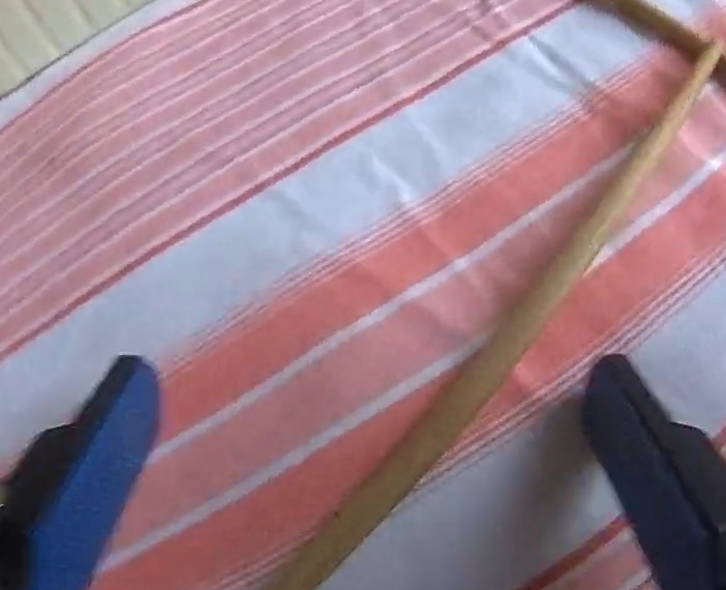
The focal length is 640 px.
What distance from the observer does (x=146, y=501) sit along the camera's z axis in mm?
130

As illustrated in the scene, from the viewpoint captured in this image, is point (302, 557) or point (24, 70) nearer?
point (302, 557)

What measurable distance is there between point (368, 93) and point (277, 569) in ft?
0.39

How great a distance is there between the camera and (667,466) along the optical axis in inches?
3.18

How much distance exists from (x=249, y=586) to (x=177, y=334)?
60mm

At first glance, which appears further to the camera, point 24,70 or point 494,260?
point 24,70

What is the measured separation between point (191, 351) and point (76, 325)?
0.116 ft

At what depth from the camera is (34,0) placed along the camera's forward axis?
0.584 ft

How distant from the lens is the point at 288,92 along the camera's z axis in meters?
0.17

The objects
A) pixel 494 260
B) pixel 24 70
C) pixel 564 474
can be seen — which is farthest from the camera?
pixel 24 70

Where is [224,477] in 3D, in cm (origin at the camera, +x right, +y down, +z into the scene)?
(-2.9, 3.9, 12.9)

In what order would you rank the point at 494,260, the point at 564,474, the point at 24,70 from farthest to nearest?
the point at 24,70 > the point at 494,260 > the point at 564,474

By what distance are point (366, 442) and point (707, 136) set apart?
10.7 centimetres

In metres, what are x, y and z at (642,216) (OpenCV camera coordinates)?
(0.062, -0.016, 0.133)

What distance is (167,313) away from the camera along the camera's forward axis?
0.15 metres

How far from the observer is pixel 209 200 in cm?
15.9

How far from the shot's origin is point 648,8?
6.17 inches

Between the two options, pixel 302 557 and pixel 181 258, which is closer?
pixel 302 557

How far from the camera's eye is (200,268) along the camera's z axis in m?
0.15

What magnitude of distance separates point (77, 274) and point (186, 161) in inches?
1.69

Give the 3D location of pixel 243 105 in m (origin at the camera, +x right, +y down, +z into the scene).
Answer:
(-0.033, -0.052, 0.170)

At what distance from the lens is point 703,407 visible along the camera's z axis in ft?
0.37

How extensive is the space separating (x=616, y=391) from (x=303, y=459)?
0.06 metres
